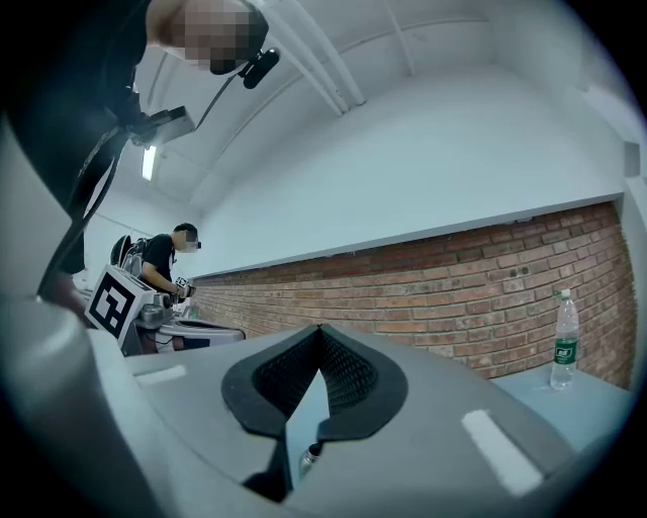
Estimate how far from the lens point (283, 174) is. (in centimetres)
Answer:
127.5 cm
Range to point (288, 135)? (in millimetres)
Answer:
1547 mm
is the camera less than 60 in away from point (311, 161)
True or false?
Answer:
true
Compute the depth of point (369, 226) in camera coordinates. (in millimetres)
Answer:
677 mm
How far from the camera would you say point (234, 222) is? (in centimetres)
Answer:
161.6 cm
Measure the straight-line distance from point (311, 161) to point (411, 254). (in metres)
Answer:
0.997 m
